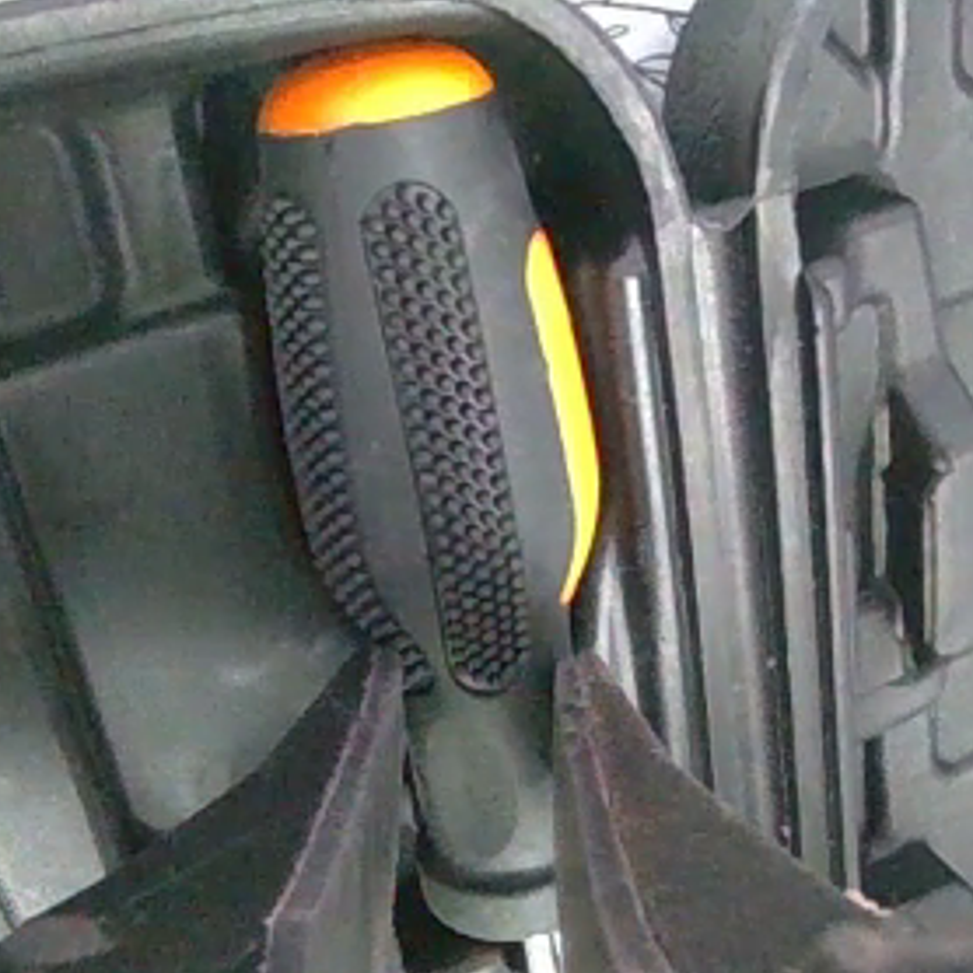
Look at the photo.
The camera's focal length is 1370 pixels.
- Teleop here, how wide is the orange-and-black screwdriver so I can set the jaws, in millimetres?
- 29 mm
